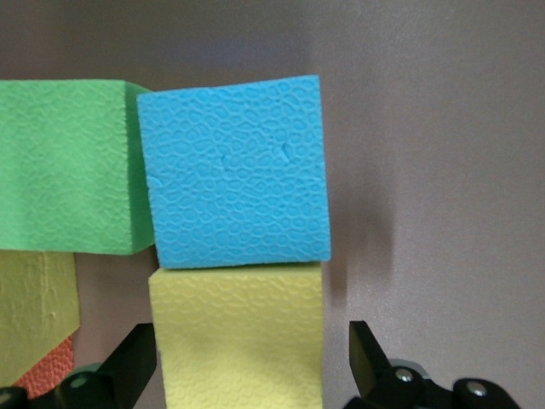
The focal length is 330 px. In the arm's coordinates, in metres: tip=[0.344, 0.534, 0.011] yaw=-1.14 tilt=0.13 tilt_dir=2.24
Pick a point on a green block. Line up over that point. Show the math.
Green block: at (74, 195)
Spot straight below the gripper: (252, 325)
Offset right in the picture ≈ -0.050 m
Offset up in the picture ≈ 0.070 m
Picture right, in the arm's axes = (cos(yaw), sin(yaw)) = (cos(-1.14), sin(-1.14)) = (0.418, -0.909)
Picture up, in the arm's axes = (-sin(yaw), cos(yaw)) = (0.909, 0.418)
Move = offset right × picture right + offset up × picture up = -0.050 × (0.418, -0.909) + 0.070 × (0.909, 0.418) = (0.043, 0.075) m
New position = tip + move = (0.344, 0.534) + (0.043, 0.075) = (0.387, 0.609) m
Distance to move = √(0.043² + 0.075²) = 0.086 m
Already lined up (within 0.02 m)? 0.086 ≥ 0.02, so no
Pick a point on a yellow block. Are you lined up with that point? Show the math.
Yellow block: at (239, 330)
Spot straight below the gripper: (252, 325)
Offset right in the picture ≈ 0.005 m, after correcting for the viewing angle (in raw pixels, the point is left of the landing spot)
Offset up in the picture ≈ 0.026 m
Picture right, in the arm's axes = (cos(yaw), sin(yaw)) = (cos(-1.14), sin(-1.14)) = (0.418, -0.909)
Picture up, in the arm's axes = (-sin(yaw), cos(yaw)) = (0.909, 0.418)
Move = offset right × picture right + offset up × picture up = 0.005 × (0.418, -0.909) + 0.026 × (0.909, 0.418) = (0.026, 0.006) m
New position = tip + move = (0.344, 0.534) + (0.026, 0.006) = (0.370, 0.540) m
Distance to move = √(0.026² + 0.006²) = 0.027 m
Lined up (within 0.02 m)? 0.027 ≥ 0.02, so no
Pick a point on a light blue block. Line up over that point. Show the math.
Light blue block: at (233, 152)
Spot straight below the gripper: (252, 325)
Offset right in the picture ≈ 0.005 m, after correcting for the viewing angle (in raw pixels, the point is left of the landing spot)
Offset up in the picture ≈ 0.083 m
Picture right, in the arm's axes = (cos(yaw), sin(yaw)) = (cos(-1.14), sin(-1.14)) = (0.418, -0.909)
Picture up, in the arm's axes = (-sin(yaw), cos(yaw)) = (0.909, 0.418)
Move = offset right × picture right + offset up × picture up = 0.005 × (0.418, -0.909) + 0.083 × (0.909, 0.418) = (0.078, 0.030) m
New position = tip + move = (0.344, 0.534) + (0.078, 0.030) = (0.422, 0.564) m
Distance to move = √(0.078² + 0.030²) = 0.084 m
Already lined up (within 0.02 m)? 0.084 ≥ 0.02, so no
